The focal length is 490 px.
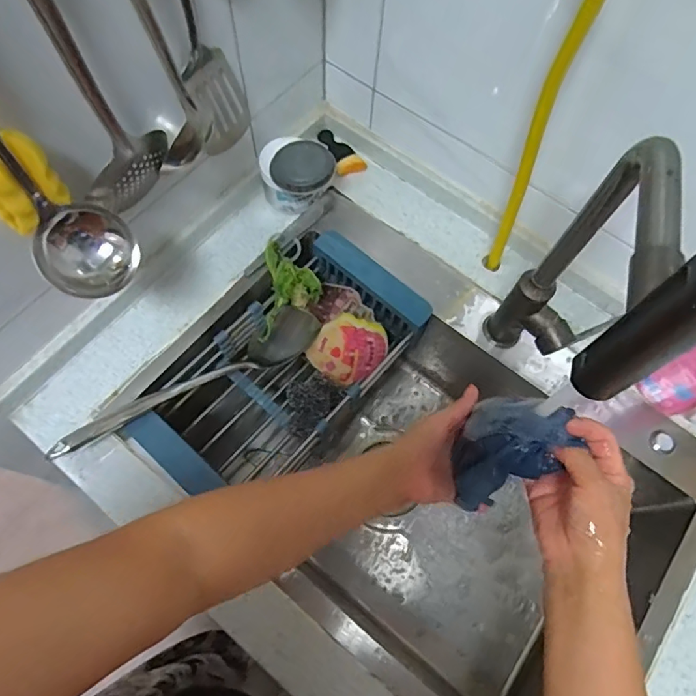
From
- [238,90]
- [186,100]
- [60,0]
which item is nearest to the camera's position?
[60,0]

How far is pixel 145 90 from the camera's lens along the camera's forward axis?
512 mm

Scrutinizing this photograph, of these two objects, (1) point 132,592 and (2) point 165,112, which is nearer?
(1) point 132,592

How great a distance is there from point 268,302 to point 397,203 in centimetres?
24.2

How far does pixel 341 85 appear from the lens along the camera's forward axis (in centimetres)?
70.7

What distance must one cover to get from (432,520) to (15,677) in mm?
589

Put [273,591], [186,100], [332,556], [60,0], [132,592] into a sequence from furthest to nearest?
[332,556] → [273,591] → [186,100] → [60,0] → [132,592]

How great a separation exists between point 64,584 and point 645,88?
2.098 feet

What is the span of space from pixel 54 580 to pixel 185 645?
856 millimetres

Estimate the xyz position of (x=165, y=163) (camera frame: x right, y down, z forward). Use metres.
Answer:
(-0.180, -0.183, 0.485)

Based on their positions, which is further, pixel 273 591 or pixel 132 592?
pixel 273 591

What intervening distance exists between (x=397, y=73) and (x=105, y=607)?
0.641 m

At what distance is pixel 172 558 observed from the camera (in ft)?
1.045

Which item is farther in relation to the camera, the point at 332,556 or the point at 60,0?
the point at 332,556

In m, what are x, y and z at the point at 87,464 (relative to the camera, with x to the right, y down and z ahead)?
(-0.304, 0.135, 0.570)

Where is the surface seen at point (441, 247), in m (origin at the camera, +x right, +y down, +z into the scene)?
(0.134, -0.145, 0.703)

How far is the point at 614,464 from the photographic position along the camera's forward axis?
38.9 centimetres

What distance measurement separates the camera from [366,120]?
2.376 feet

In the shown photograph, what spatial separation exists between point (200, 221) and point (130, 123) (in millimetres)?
180

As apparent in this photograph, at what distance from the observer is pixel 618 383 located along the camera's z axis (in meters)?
0.302

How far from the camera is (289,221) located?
710mm

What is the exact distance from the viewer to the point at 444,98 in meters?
0.629

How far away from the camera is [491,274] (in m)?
0.697
